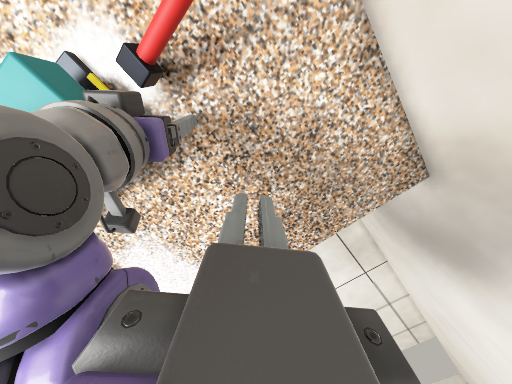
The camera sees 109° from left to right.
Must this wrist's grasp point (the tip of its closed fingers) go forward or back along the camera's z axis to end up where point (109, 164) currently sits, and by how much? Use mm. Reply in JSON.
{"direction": "back", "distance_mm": 52}

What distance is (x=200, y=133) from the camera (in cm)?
31.4

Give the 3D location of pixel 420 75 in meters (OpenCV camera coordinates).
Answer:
(0.226, -0.160, 0.250)

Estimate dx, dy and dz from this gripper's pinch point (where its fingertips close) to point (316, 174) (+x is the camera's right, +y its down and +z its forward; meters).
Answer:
(0.121, -0.044, 0.188)

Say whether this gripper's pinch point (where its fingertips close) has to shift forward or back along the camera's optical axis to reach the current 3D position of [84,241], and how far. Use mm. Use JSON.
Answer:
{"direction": "back", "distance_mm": 70}

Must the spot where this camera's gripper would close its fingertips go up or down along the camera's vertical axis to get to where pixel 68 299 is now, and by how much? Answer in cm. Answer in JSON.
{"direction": "down", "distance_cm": 4.0}

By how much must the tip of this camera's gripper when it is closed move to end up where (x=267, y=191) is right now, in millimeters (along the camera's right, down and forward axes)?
(26, -11, 197)

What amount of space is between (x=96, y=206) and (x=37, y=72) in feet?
0.739

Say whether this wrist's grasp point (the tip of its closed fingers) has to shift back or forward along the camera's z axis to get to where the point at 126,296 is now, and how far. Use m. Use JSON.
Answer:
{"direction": "back", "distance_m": 0.114}

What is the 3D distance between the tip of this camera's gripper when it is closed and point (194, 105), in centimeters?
22.0

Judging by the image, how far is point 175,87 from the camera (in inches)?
11.22

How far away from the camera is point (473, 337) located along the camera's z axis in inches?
33.44

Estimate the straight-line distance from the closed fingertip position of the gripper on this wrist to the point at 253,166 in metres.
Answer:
0.184

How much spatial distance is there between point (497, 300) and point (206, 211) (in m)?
0.745

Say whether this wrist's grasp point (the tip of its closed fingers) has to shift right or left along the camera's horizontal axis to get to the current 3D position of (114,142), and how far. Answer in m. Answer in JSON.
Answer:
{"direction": "left", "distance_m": 0.093}

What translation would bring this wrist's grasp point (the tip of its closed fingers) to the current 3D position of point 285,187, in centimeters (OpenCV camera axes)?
(6.2, -1.9, 19.6)

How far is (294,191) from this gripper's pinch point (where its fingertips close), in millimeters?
216

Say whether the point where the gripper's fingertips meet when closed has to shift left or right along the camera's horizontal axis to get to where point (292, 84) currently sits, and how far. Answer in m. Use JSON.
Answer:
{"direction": "right", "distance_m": 0.061}

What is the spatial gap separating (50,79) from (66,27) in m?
0.108

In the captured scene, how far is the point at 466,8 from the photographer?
0.556 ft
